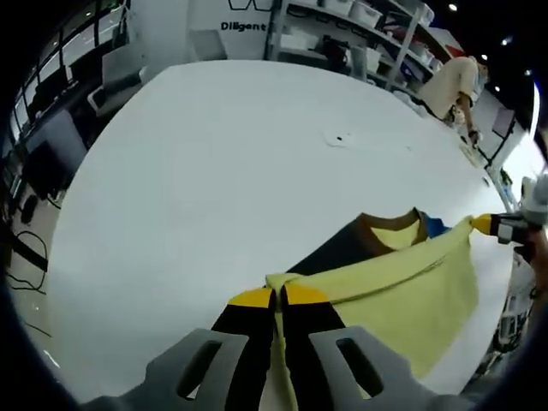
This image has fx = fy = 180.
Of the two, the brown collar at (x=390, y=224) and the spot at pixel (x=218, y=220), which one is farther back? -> the brown collar at (x=390, y=224)
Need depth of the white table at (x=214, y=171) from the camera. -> roughly 20.4 centimetres
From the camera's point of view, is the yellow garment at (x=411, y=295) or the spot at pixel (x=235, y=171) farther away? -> the spot at pixel (x=235, y=171)
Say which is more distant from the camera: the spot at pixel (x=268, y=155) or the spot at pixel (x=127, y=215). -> the spot at pixel (x=268, y=155)
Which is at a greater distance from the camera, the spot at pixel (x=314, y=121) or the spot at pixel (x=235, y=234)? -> the spot at pixel (x=314, y=121)
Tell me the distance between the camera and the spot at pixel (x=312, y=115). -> roughly 32.2 centimetres
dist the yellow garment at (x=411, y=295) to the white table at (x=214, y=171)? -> roughly 26.1 centimetres
